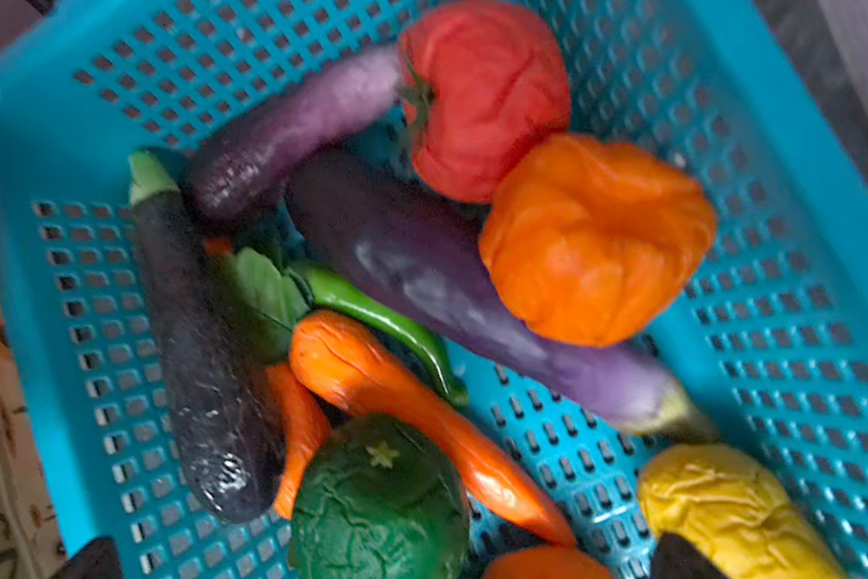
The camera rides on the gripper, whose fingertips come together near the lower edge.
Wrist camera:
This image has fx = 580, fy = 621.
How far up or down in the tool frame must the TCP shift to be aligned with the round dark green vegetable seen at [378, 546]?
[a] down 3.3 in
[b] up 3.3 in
[a] down 3.3 in
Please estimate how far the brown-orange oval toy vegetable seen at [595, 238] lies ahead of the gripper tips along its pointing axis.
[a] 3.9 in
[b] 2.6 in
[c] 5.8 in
[a] 3.9 in
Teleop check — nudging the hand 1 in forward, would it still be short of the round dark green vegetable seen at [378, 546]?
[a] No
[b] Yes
[b] Yes
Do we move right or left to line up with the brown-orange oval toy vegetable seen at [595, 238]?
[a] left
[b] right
[b] right
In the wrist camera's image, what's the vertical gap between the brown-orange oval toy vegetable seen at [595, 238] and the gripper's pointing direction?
up 0.3 in
